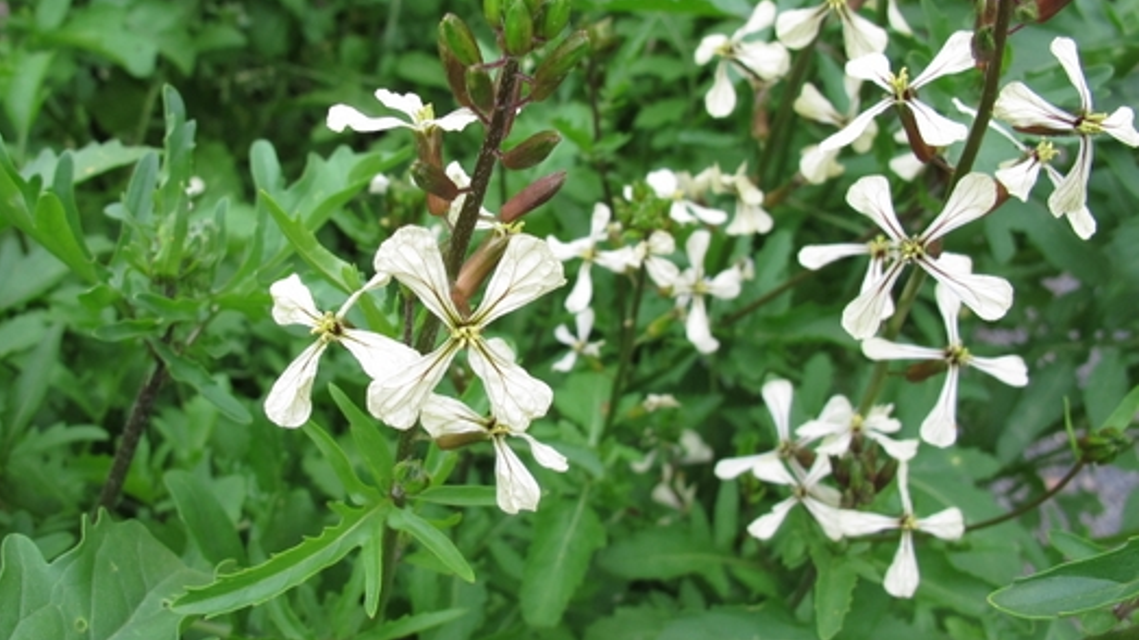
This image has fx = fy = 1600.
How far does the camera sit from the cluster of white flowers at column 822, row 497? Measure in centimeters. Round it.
approx. 34 centimeters
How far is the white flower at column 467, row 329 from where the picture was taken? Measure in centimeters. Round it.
approx. 25 centimeters
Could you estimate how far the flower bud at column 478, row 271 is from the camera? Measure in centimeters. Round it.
approx. 25 centimeters
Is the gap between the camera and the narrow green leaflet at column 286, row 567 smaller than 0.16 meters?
no
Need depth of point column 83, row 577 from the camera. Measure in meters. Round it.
approx. 0.30 meters
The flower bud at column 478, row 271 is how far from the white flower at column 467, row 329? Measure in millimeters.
approx. 10 millimeters
